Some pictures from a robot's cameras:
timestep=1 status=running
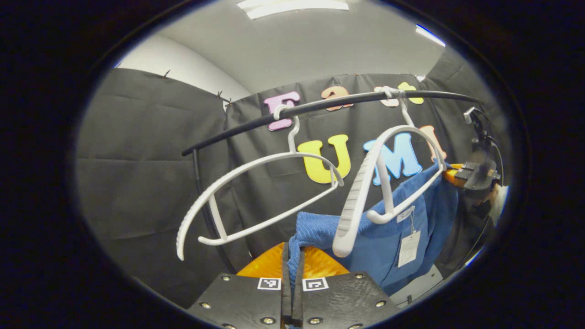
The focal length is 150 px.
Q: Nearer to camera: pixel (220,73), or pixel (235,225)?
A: pixel (235,225)
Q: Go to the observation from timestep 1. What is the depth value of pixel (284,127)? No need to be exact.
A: 0.94 meters
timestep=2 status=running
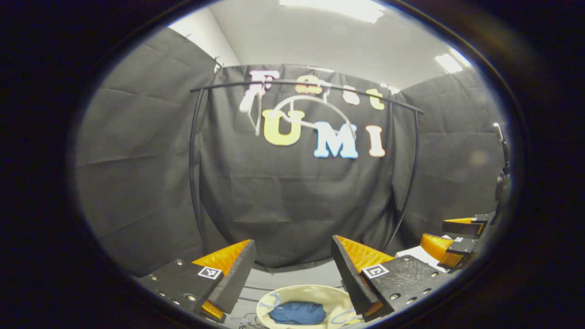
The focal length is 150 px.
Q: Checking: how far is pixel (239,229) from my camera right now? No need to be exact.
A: 0.88 meters
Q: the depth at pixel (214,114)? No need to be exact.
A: 0.85 meters
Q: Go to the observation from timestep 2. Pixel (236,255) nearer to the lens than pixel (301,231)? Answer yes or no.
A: yes
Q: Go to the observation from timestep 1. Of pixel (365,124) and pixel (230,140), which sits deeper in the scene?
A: pixel (230,140)
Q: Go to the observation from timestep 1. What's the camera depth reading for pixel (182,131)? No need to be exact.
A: 0.69 meters
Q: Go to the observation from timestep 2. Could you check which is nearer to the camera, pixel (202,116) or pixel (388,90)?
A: pixel (202,116)
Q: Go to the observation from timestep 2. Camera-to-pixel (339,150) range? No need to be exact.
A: 1.00 meters
